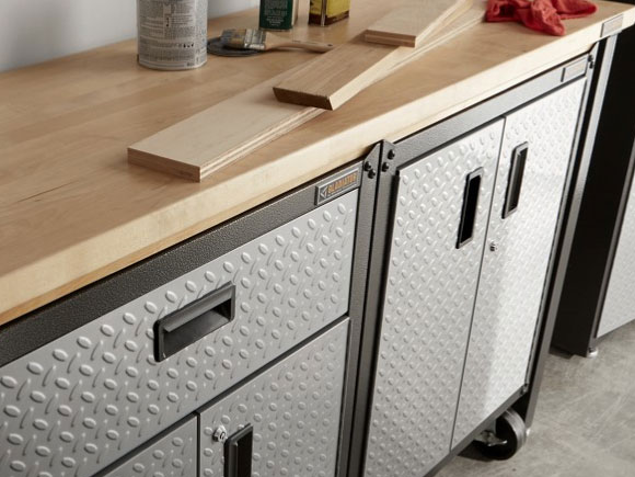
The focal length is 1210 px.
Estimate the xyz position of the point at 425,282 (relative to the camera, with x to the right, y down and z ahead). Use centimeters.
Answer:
(15, 6, 179)

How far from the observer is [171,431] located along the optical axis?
1368 mm

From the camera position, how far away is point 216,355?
1383mm

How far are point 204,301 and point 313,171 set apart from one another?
20 cm

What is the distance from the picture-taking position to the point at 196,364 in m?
1.36

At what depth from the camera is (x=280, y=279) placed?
56.4 inches

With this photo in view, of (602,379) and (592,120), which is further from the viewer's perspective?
(602,379)

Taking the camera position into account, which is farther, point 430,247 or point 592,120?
point 592,120

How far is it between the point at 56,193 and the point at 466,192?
742mm

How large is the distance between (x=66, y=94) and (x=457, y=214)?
593 mm

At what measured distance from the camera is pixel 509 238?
1997 mm

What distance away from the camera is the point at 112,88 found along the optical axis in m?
1.56

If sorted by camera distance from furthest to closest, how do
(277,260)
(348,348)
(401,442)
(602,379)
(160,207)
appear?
(602,379)
(401,442)
(348,348)
(277,260)
(160,207)

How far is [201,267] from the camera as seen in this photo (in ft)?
4.24

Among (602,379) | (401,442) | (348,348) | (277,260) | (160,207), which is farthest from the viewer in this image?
(602,379)

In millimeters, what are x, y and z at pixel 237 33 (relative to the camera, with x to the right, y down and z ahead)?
(-117, -300, 1775)

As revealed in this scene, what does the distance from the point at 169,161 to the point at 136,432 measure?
300 millimetres

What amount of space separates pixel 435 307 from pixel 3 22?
2.51ft

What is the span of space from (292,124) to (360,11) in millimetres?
634

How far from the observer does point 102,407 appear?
1.24 metres

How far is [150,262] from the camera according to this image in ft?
4.01

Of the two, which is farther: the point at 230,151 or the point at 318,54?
the point at 318,54

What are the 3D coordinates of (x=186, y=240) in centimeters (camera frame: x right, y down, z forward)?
(-14, 0, 126)
